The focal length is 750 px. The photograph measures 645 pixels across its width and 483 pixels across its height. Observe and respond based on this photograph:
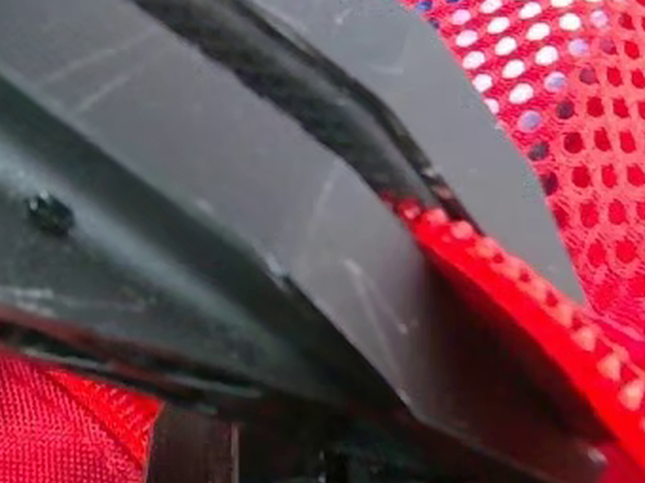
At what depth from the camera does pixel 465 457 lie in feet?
0.20

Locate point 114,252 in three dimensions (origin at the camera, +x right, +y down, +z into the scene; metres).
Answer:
(-0.015, 0.001, 0.052)

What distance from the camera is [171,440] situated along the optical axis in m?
0.07

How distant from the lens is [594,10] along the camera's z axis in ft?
0.44

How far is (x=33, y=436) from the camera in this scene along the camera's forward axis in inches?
3.82

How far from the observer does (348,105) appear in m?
0.06

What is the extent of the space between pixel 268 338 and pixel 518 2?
10.4cm

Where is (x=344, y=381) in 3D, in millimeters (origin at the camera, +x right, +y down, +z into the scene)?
(1, 10, 54)

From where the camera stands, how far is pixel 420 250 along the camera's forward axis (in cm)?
5.8

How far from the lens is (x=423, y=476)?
0.07 m

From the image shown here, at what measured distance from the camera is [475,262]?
0.190 ft

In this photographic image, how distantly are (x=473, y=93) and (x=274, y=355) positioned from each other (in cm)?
2.8

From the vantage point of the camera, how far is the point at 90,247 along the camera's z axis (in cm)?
5.1

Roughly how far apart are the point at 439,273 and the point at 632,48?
0.09 meters

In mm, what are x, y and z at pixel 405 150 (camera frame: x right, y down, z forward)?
(6, -7, 58)

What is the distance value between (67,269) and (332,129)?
0.075 ft

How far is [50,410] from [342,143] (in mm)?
63
